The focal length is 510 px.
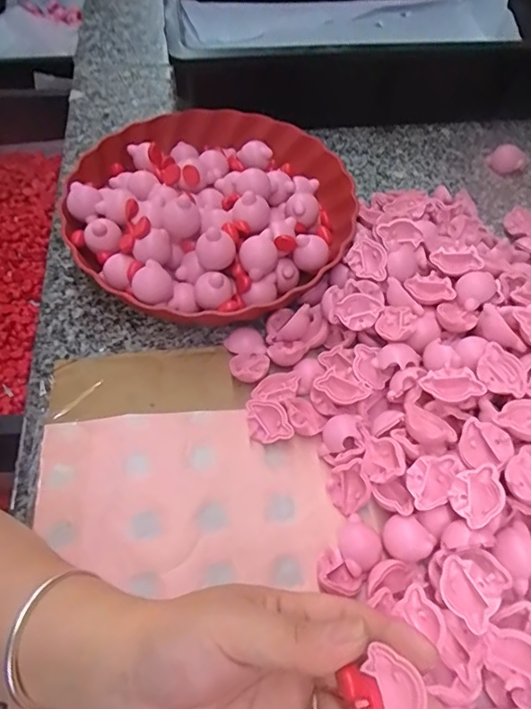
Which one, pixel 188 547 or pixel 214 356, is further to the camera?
pixel 214 356

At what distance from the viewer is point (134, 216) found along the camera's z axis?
15.17 inches

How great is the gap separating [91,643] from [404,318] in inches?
10.51

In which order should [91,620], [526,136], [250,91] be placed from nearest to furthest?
[91,620], [250,91], [526,136]

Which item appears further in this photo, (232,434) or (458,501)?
(232,434)

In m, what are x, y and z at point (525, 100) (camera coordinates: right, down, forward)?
(0.285, -0.279, 0.565)

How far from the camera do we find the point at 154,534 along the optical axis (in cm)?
31.8

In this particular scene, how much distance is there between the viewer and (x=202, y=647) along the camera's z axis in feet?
0.697

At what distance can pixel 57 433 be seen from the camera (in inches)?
13.80

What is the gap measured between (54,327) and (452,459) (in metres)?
0.304

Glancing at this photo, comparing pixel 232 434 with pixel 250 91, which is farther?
pixel 250 91

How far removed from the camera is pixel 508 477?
28.4 cm

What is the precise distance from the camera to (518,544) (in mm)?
283

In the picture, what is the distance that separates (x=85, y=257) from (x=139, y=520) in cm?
20.1

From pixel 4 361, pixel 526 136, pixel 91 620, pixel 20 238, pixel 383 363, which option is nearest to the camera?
pixel 91 620

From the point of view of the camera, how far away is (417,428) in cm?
30.9

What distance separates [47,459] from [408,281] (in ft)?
0.923

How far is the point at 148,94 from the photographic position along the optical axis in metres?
0.567

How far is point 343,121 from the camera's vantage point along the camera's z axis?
556mm

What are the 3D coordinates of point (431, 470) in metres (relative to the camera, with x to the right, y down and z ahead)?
(0.100, 0.070, 0.310)

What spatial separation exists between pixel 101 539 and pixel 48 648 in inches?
3.32

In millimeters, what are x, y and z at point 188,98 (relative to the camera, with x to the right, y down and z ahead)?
(-76, -253, 509)

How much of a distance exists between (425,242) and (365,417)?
15.0cm
